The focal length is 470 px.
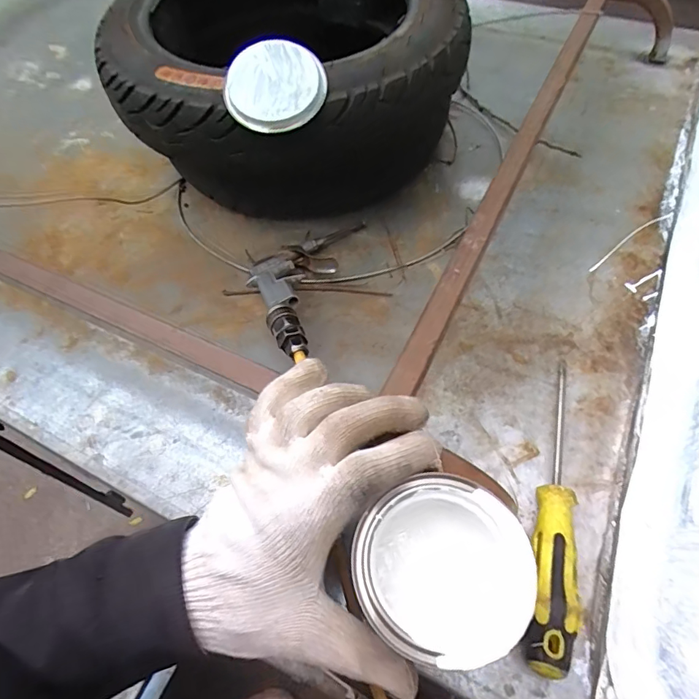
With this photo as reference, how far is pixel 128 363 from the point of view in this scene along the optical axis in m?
0.42

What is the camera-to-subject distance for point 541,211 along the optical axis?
0.50m

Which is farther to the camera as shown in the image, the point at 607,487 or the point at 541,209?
the point at 541,209

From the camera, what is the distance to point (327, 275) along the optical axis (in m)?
0.46

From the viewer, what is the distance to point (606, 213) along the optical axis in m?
0.49

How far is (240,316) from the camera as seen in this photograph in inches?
17.66

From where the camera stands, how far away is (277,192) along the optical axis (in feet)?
1.53

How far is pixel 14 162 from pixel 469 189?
578 millimetres

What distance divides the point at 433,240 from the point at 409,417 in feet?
0.87

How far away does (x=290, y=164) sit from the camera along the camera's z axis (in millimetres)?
419

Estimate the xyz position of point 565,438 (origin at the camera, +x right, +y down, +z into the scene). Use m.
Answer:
(0.167, 0.068, 0.364)

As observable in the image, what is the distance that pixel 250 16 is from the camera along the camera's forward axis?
1.622ft

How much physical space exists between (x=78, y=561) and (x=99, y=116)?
56.3 centimetres

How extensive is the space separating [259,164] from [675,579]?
0.43 m

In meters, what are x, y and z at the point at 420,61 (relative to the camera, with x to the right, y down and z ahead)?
(0.059, -0.240, 0.391)

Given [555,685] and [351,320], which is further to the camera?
[351,320]

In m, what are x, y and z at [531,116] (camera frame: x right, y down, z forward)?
(0.176, -0.225, 0.454)

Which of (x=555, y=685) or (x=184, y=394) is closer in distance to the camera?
(x=555, y=685)

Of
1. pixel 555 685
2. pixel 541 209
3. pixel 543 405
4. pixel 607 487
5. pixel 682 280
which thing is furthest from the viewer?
pixel 541 209

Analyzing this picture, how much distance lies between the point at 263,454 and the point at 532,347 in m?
0.26

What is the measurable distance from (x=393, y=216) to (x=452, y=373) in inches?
8.01

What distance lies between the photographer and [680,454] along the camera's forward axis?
1.110 feet

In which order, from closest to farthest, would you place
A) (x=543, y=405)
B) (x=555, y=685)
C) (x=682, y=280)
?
(x=555, y=685)
(x=543, y=405)
(x=682, y=280)
